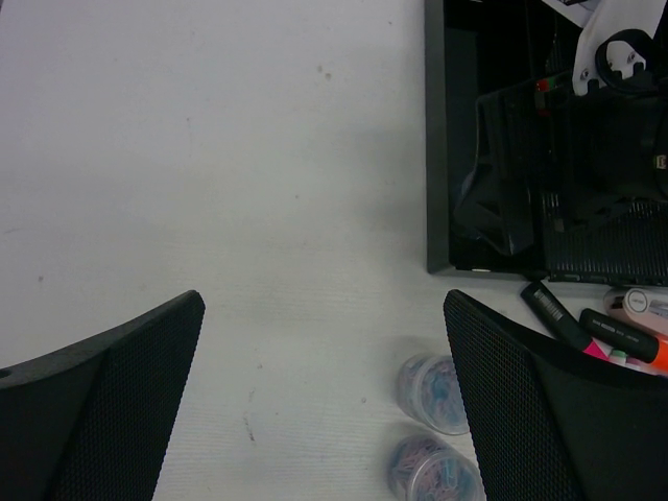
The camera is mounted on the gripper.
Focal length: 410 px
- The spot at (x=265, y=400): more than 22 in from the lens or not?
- no
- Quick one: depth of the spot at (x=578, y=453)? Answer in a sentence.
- The spot at (x=578, y=453) is at a depth of 6.6 cm.
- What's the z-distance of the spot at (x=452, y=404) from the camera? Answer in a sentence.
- From the lens, the spot at (x=452, y=404) is about 31.0 cm away.
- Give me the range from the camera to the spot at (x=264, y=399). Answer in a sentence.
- The z-distance from the camera to the spot at (x=264, y=399) is 33.4 cm.
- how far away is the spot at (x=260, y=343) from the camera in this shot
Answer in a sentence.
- The camera sees the spot at (x=260, y=343) at a depth of 34.3 cm.
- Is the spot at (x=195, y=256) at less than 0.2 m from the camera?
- no
